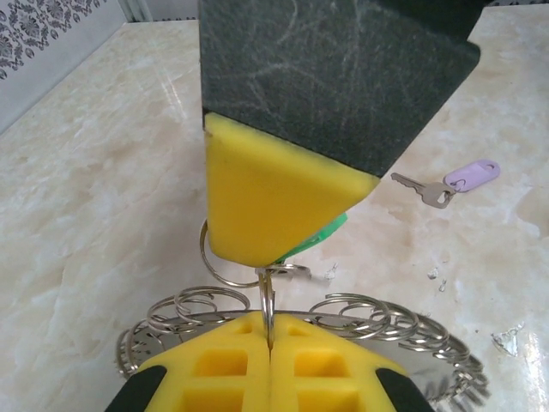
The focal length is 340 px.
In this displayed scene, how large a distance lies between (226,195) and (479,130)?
0.331 m

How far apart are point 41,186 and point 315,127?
0.417 metres

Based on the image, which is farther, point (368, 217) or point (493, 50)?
point (493, 50)

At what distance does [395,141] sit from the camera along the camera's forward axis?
0.211 ft

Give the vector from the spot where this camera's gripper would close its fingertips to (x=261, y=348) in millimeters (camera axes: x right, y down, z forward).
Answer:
(-2, -5, -23)

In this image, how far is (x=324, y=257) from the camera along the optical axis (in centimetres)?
26.2

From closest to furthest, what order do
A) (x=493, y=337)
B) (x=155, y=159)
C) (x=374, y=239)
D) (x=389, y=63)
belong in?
(x=389, y=63) < (x=493, y=337) < (x=374, y=239) < (x=155, y=159)

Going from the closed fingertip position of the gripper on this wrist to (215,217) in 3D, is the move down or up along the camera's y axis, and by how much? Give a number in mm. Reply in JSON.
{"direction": "up", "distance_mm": 32}

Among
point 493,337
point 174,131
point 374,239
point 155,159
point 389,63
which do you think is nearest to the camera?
point 389,63

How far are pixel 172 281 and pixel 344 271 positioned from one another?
13.6 centimetres

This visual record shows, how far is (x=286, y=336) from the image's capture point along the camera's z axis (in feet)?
0.252

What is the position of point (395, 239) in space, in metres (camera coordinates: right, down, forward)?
(0.099, 0.023, 0.261)

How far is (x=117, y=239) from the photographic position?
0.312 metres

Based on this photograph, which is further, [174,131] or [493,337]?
[174,131]

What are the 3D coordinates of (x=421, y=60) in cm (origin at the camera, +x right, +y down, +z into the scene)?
(2.9, -2.8, 6.3)

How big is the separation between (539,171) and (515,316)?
135 mm

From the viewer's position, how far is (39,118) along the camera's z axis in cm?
47.9

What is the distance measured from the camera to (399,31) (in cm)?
6.2

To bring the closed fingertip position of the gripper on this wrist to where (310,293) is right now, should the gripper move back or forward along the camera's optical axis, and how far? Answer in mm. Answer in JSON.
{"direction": "forward", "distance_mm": 153}

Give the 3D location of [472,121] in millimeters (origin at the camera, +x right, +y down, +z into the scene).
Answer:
(198, -85, 324)

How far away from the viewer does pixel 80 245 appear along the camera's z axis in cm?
31.5

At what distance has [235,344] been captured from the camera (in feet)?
0.239

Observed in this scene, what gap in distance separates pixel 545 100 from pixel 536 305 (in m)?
0.222

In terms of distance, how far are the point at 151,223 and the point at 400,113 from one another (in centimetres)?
28.9

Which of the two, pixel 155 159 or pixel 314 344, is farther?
pixel 155 159

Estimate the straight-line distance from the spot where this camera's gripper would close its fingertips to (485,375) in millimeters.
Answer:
174

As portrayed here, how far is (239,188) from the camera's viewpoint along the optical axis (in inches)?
2.62
